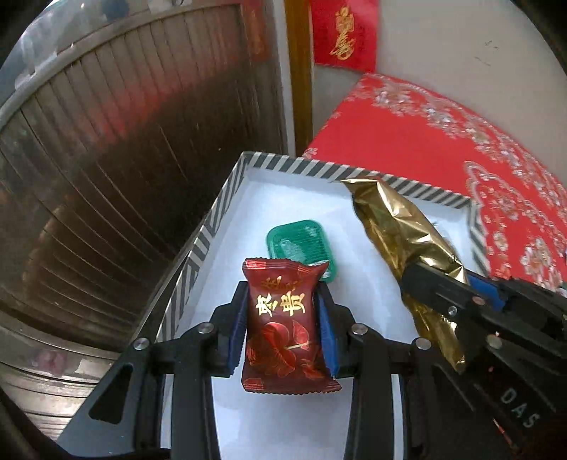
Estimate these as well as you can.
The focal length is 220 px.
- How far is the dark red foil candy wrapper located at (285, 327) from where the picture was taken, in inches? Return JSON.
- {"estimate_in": 3.7}
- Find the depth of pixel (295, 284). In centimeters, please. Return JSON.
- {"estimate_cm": 10.7}
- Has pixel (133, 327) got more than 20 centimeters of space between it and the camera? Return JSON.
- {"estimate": true}
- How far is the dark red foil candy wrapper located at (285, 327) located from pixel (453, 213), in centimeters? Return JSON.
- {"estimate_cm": 18.6}
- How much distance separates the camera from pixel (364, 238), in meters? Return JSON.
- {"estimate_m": 0.172}
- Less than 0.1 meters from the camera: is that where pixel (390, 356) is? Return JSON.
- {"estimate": true}
